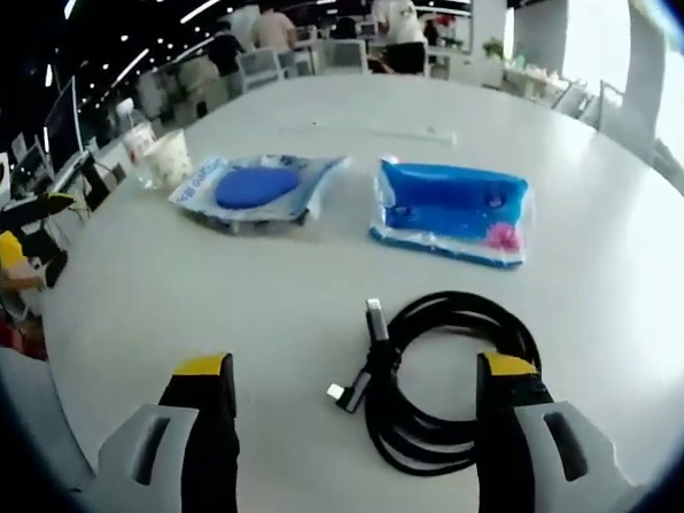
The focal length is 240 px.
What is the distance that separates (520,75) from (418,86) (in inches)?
120.41

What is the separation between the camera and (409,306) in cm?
15.0

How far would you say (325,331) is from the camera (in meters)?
0.149

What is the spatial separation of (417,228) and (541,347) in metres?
0.134

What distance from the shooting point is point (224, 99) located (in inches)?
127.26

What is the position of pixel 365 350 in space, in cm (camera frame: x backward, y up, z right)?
(-13.7, -5.6, 1.4)

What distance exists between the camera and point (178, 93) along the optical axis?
122.44 inches

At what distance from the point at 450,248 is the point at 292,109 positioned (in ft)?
1.546

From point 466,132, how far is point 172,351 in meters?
0.457

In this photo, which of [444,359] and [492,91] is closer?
[444,359]

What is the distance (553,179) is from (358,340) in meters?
0.329

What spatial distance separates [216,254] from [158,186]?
0.899 feet

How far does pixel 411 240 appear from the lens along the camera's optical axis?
18.2 centimetres

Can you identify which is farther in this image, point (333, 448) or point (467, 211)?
point (467, 211)

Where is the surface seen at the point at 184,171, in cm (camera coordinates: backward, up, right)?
(-28.5, 12.1, -23.1)

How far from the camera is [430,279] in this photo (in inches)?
6.41

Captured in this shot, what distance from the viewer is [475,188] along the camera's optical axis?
173 mm

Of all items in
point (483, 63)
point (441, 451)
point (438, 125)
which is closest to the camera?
point (441, 451)

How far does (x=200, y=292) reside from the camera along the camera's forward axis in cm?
17.8

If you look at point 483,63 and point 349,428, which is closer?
point 349,428

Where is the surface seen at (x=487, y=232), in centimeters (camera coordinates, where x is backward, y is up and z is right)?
(-17.6, 2.0, 12.0)

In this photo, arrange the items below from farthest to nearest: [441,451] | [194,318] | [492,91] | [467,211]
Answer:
[492,91] → [467,211] → [194,318] → [441,451]

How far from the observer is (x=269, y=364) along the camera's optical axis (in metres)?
0.137
